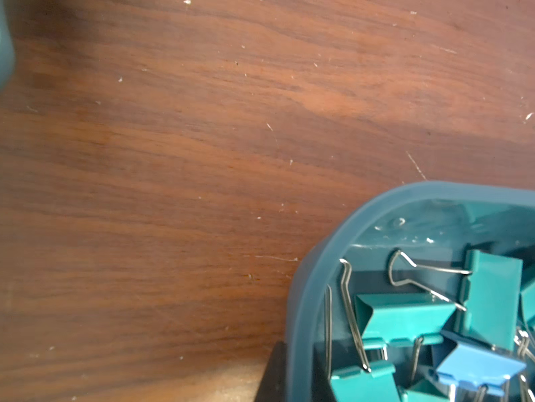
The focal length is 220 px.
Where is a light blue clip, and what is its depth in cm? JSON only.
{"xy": [468, 366], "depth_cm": 13.0}
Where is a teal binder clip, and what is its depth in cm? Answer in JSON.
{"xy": [357, 383], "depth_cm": 11.7}
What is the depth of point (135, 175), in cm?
11.1
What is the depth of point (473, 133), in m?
0.175
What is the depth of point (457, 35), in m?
0.179
